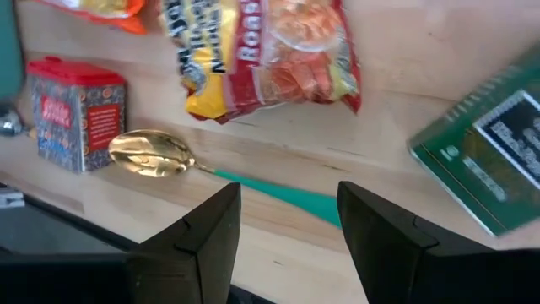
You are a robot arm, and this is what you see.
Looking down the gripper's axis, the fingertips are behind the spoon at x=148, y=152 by eleven centimetres.
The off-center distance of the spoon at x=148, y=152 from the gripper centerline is eleven centimetres left.
